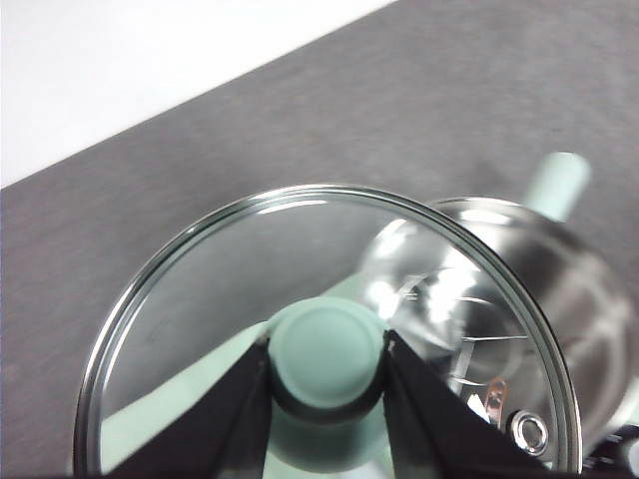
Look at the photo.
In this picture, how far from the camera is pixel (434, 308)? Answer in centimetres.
17.6cm, roughly.
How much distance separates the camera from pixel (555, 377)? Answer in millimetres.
Pixel (555, 377) sits about 146mm away.
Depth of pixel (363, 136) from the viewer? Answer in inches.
19.9in or so.
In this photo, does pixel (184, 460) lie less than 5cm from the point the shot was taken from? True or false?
false
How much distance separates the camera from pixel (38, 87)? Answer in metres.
0.424m.
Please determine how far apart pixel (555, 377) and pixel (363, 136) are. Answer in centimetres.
39.6cm
